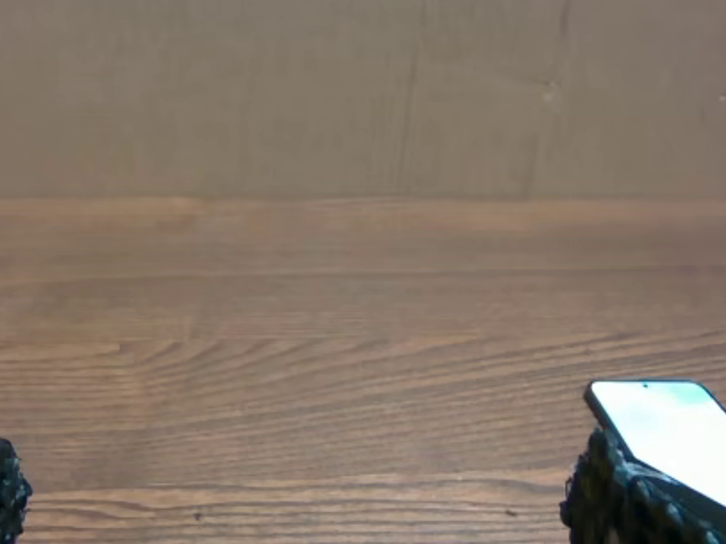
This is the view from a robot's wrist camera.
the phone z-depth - 33.0 cm
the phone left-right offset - right: 21.5 cm
